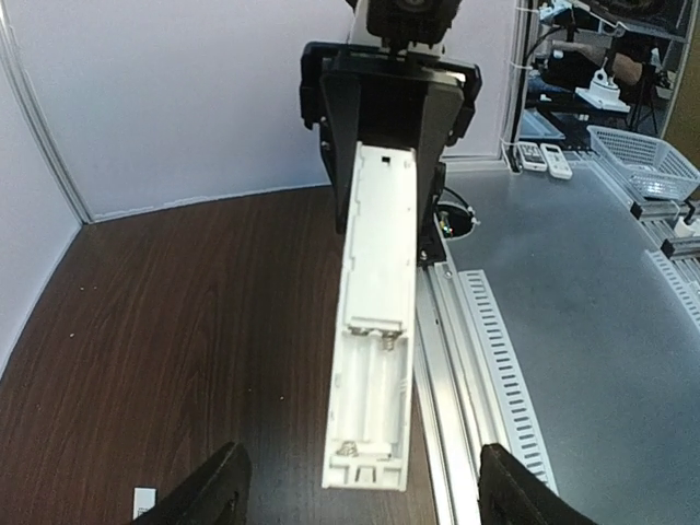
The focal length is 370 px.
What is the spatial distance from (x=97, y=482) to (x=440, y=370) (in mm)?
447

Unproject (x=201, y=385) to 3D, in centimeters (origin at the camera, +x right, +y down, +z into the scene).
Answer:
(-19.8, 14.0, 41.9)

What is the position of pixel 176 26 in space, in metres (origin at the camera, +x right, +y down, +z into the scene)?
(-0.326, -0.439, 0.500)

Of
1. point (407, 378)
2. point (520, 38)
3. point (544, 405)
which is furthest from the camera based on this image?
point (520, 38)

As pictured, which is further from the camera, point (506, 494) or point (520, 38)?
point (520, 38)

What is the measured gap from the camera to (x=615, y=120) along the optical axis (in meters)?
0.97

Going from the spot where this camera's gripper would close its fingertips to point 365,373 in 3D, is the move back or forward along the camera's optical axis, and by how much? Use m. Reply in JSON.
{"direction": "forward", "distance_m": 0.037}

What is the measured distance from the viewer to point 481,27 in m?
0.55

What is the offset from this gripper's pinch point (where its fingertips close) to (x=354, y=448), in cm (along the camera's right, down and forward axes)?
(-0.3, 0.8, 2.5)

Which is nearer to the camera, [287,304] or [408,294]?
[408,294]

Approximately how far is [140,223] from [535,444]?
2.601 ft

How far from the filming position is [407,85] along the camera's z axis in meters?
0.17

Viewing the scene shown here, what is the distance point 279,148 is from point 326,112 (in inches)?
22.22

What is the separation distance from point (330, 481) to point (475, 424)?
301mm

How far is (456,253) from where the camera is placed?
54.9 cm

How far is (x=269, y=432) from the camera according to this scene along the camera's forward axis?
0.38m

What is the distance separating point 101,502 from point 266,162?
65.1cm

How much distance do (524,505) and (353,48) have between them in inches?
8.20

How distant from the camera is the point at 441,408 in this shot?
0.38 meters

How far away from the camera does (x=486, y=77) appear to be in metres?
0.62

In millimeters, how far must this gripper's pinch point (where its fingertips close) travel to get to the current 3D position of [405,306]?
62

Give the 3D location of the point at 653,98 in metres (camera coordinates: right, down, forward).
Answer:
(2.811, -1.669, 2.481)

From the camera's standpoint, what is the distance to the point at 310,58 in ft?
0.58

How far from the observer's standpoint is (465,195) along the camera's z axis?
0.65 m

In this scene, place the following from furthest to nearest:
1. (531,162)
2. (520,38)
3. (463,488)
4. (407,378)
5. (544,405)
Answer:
(531,162) > (520,38) > (544,405) > (463,488) > (407,378)

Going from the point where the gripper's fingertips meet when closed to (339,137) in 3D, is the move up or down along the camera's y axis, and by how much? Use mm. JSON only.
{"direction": "up", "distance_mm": 117}
